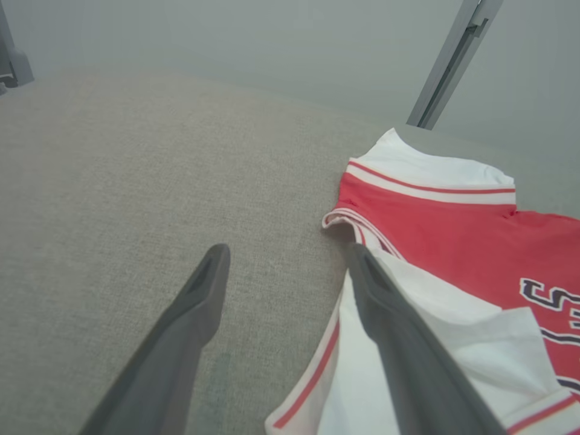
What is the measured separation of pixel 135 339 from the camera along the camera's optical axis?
5.91 inches

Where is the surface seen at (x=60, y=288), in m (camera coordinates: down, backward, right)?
(0.039, -0.161, -0.126)

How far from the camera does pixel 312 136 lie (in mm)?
322

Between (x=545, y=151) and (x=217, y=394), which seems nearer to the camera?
(x=217, y=394)

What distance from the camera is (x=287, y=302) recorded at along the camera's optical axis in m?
0.176

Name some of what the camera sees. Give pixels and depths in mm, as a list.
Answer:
- pale grey wall (269, 37): 615 mm

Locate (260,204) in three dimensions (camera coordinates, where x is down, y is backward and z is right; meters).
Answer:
(-0.010, -0.227, -0.023)

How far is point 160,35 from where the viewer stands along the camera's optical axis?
2.088 ft

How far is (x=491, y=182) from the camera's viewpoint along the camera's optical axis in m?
0.267

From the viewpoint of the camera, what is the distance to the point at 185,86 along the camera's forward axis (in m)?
0.377

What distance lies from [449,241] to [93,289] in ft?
0.791

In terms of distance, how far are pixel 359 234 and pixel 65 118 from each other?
29.1cm

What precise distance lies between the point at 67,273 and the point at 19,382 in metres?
0.056

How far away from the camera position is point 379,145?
311mm

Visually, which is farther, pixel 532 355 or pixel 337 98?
pixel 337 98

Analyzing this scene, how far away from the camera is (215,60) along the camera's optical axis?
660 millimetres

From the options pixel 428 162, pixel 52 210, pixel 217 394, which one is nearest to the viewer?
pixel 217 394

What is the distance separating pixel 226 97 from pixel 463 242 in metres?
0.311
